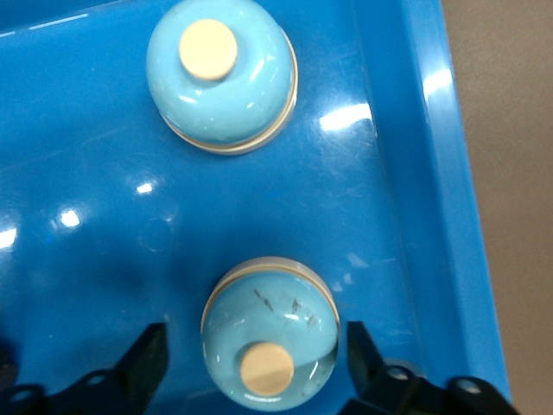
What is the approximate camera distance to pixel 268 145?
0.16 meters

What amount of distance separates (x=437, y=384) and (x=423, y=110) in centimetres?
12.3

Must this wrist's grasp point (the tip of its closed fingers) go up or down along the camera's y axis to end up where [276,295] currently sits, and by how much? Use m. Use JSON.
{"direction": "up", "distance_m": 0.026}

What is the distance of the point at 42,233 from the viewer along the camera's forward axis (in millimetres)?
164

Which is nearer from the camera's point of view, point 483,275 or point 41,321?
point 483,275

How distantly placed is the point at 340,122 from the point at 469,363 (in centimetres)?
11.5

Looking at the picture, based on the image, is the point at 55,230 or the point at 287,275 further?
the point at 55,230

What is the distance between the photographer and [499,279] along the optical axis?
162 millimetres

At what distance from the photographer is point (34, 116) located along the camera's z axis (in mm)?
159

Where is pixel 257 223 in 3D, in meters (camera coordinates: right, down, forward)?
(-0.010, 0.007, 0.161)

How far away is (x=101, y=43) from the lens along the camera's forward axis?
15.5cm

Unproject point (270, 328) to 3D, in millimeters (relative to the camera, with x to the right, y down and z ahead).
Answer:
(-3, 44, 123)

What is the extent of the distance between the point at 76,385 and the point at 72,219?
86mm

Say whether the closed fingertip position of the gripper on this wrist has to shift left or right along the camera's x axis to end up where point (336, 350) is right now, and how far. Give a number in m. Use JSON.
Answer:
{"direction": "right", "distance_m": 0.034}

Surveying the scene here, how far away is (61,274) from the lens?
0.542 feet

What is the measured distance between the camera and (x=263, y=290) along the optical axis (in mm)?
131

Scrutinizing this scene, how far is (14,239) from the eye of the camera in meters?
0.16

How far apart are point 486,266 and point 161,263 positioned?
14.3cm

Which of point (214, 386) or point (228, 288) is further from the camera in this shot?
point (214, 386)

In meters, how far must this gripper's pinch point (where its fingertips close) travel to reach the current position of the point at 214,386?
0.04

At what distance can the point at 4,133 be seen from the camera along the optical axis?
0.525 ft

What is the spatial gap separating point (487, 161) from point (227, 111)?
123mm

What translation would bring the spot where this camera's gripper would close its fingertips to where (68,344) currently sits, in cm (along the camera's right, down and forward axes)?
(-9.6, 0.9, 0.4)

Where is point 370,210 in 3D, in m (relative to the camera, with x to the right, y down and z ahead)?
(0.043, 0.001, 0.157)
